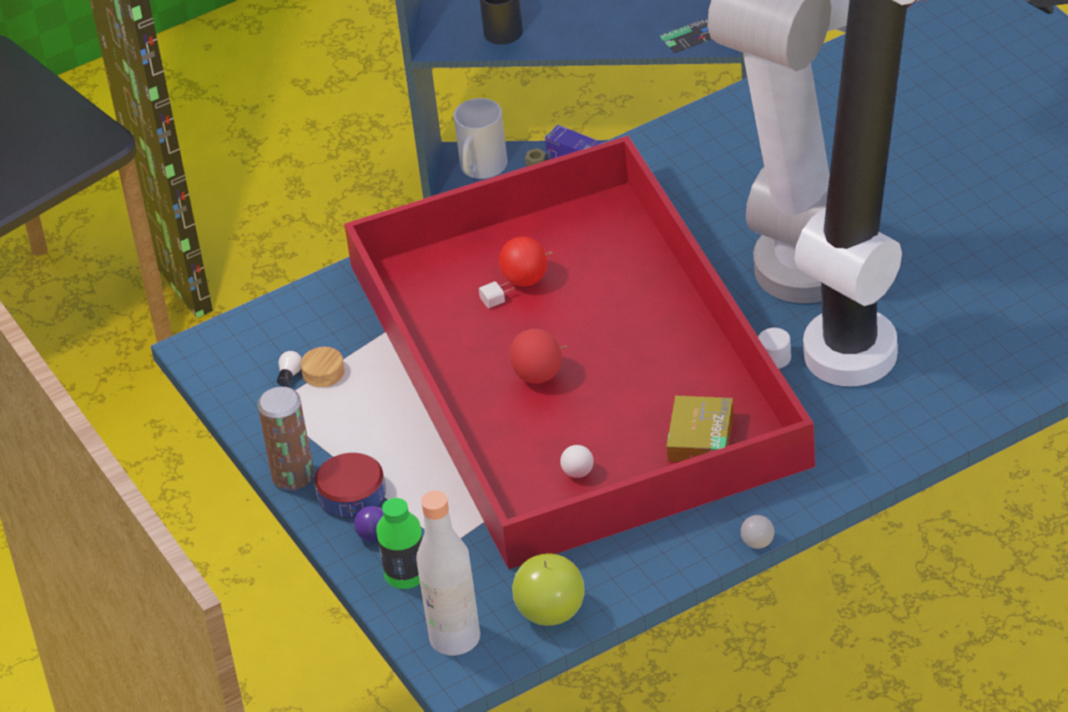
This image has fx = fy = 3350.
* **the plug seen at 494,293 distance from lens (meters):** 4.32
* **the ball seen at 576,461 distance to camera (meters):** 4.06
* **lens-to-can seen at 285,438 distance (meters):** 4.05
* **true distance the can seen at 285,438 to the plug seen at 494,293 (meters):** 0.40
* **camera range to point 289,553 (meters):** 5.15
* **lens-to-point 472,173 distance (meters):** 5.71
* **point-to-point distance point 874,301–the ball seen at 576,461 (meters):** 0.41
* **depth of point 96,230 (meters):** 5.75
